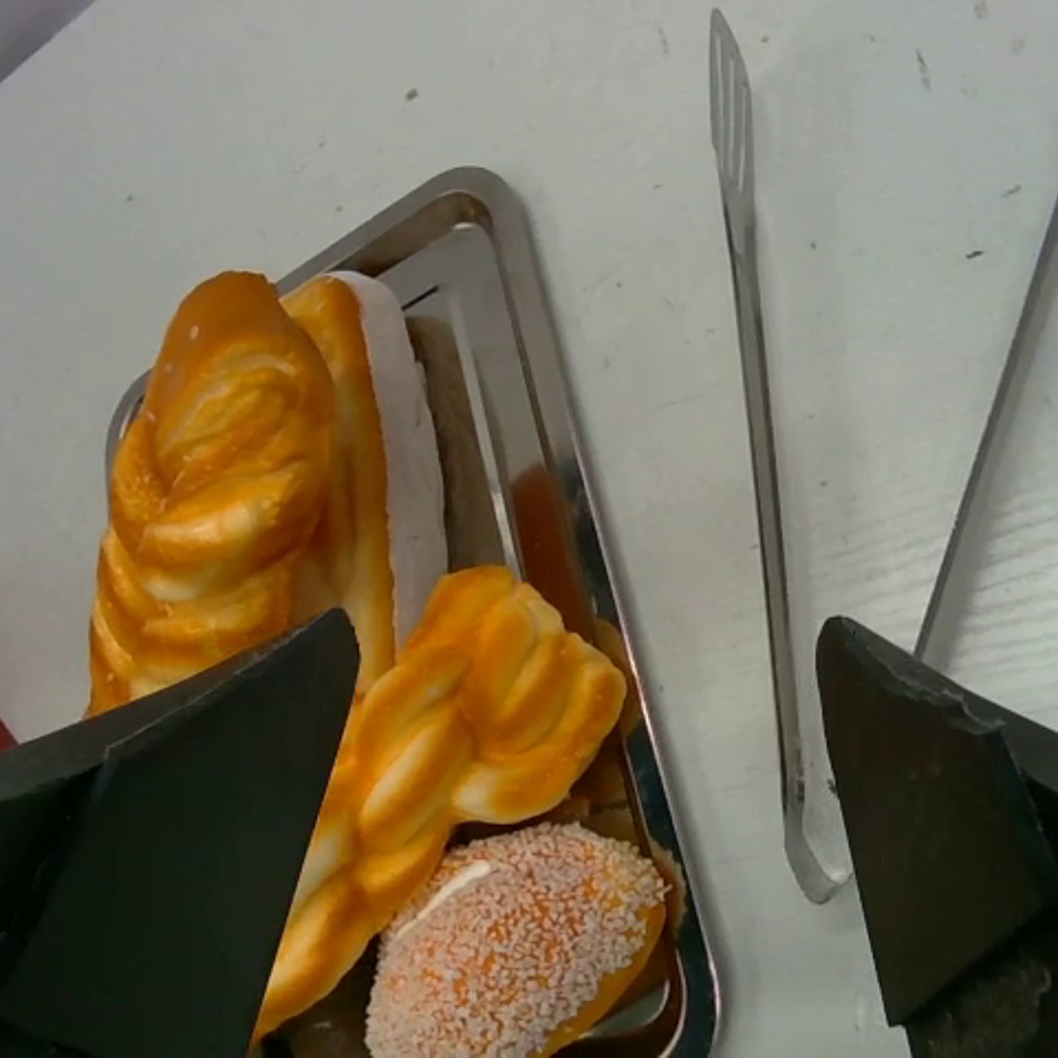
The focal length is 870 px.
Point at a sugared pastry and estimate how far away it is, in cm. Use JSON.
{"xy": [534, 926], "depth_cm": 24.1}
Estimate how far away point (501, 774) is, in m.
0.26
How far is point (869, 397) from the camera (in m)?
0.27
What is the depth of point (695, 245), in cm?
30.6
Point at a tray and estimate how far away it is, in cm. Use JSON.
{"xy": [450, 247], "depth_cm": 36.1}
